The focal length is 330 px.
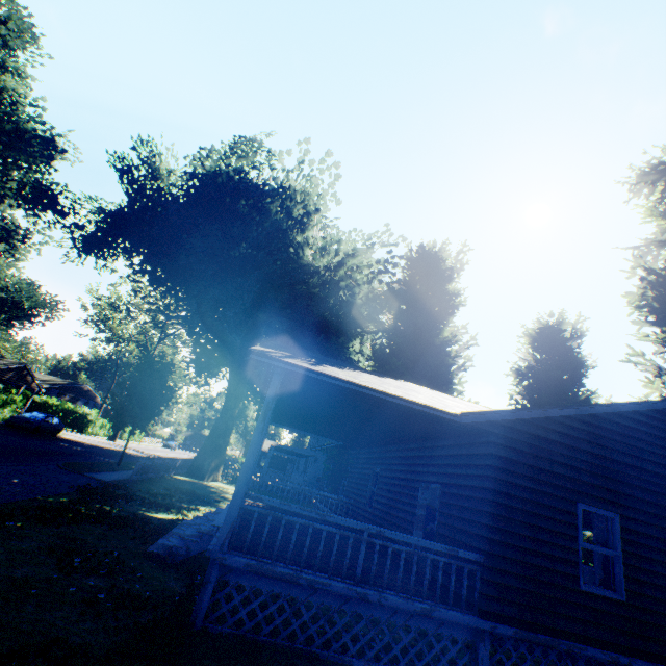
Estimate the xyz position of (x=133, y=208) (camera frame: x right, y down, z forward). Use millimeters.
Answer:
(-17981, -11221, 30047)

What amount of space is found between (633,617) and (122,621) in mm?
9375

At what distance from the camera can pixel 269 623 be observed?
6035 mm

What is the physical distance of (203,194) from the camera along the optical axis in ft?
73.2

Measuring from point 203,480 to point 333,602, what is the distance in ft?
80.7

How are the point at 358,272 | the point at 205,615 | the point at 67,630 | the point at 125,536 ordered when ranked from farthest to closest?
the point at 358,272
the point at 125,536
the point at 205,615
the point at 67,630

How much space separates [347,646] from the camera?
20.1 feet

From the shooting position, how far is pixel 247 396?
40875 millimetres

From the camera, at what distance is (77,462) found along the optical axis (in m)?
17.8

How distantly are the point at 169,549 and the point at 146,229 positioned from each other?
29.2m

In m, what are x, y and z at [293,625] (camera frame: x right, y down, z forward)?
(-0.65, 4.91, 5.58)

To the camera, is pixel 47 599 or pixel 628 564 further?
pixel 628 564

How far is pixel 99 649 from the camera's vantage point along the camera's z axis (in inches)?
166

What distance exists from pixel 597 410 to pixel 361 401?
535cm

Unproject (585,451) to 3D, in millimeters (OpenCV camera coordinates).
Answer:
(5855, 2741, 7727)

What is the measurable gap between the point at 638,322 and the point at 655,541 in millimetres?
11116

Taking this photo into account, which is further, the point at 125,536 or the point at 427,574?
the point at 125,536

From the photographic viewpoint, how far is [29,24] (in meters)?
19.4

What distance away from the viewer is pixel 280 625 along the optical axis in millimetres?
5555

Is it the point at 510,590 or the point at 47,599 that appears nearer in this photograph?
the point at 47,599

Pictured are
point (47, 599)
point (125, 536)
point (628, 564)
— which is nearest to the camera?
point (47, 599)

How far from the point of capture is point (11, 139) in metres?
23.9

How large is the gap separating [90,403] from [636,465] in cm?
7041
